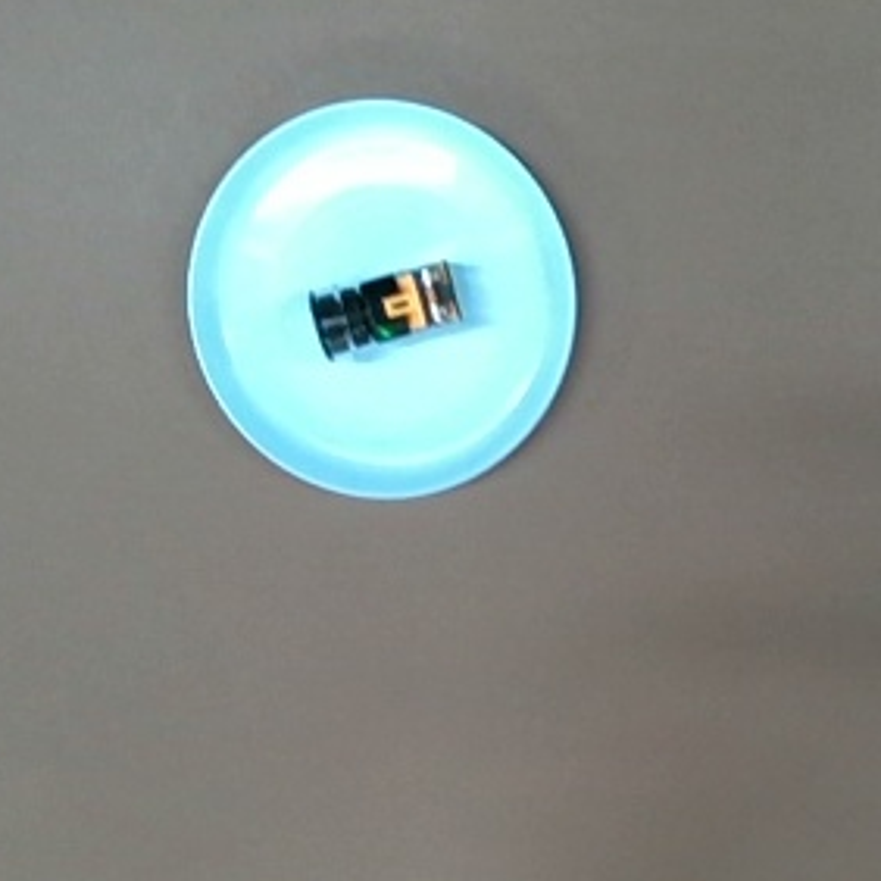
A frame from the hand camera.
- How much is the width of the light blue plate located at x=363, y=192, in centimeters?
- Around 18.4 centimeters.
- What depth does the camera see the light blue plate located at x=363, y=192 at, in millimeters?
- Around 573 millimeters.
